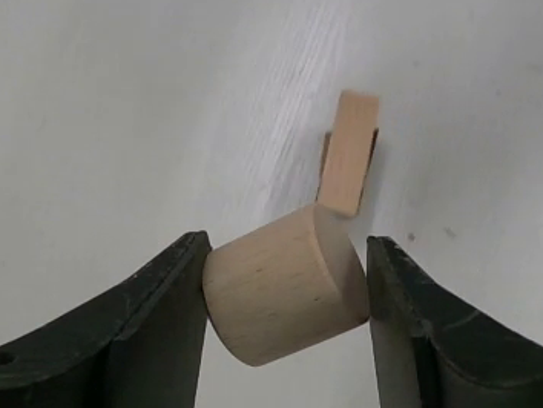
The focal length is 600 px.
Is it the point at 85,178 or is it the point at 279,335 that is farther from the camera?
the point at 85,178

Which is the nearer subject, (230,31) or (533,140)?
(533,140)

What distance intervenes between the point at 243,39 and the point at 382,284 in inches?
14.46

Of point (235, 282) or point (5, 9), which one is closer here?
point (235, 282)

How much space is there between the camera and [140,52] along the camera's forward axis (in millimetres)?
463

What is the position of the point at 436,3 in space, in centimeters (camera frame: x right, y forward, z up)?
(12.5, 44.2, 15.2)

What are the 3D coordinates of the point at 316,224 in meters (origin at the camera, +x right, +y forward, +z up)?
(0.010, 0.135, -0.005)

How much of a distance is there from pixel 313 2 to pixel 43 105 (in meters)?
0.220

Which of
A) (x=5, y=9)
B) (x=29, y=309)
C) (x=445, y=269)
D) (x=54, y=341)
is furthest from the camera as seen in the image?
(x=5, y=9)

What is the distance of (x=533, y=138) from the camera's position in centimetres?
42.1

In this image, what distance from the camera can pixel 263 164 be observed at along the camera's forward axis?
44.0cm

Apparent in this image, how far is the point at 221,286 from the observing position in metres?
0.137

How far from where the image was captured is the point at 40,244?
1.473 ft

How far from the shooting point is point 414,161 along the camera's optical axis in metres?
0.428

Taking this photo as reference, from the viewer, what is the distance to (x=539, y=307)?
40.4cm

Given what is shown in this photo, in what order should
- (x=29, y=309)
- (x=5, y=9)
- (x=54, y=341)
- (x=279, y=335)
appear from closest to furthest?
1. (x=54, y=341)
2. (x=279, y=335)
3. (x=29, y=309)
4. (x=5, y=9)

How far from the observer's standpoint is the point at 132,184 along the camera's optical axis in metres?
0.448

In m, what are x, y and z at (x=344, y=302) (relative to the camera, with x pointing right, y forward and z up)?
(0.016, 0.129, -0.021)

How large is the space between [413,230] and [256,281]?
1.007 feet

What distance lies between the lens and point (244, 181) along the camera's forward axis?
0.439m

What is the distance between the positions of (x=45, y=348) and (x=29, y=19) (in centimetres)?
45.6

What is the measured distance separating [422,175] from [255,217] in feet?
0.406

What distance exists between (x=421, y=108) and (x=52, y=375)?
1.306ft
